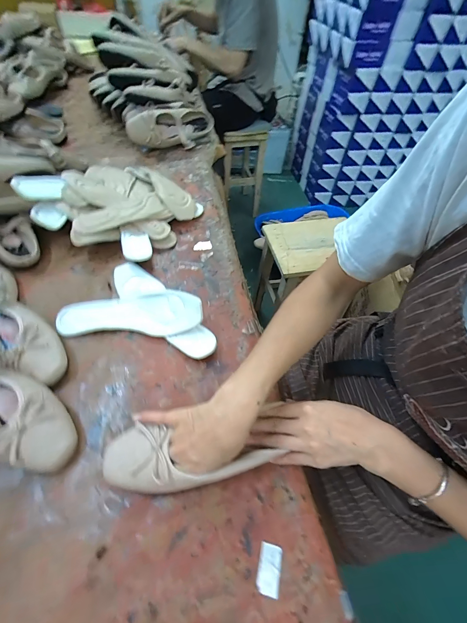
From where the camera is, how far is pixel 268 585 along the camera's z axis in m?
0.279

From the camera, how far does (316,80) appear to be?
1.625 m

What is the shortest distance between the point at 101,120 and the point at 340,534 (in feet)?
4.146

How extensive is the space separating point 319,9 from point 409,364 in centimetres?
213.6

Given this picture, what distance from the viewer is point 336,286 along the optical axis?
342mm

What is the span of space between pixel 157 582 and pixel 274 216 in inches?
61.03

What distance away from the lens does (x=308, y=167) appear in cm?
186.0

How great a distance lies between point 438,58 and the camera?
4.269 feet

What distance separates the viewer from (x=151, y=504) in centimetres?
31.4

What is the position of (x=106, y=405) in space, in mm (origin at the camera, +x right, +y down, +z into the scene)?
(-179, 132, 377)

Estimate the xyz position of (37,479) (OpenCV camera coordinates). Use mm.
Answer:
(-235, 202, 322)

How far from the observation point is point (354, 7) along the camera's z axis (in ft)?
3.844

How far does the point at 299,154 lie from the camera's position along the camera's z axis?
1.952 meters

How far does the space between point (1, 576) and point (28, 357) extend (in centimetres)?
23.0

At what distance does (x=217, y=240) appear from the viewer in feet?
1.914

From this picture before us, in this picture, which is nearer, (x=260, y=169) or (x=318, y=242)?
(x=318, y=242)

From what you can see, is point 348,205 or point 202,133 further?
point 348,205

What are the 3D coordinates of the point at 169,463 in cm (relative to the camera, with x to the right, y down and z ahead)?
(-7.3, 17.3, 30.7)

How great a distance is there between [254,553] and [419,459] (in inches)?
8.11

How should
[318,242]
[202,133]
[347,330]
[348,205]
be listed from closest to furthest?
1. [347,330]
2. [202,133]
3. [318,242]
4. [348,205]

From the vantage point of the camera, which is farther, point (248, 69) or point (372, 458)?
point (248, 69)

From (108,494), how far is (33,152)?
67.7 cm

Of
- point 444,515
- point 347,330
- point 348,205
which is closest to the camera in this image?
point 444,515
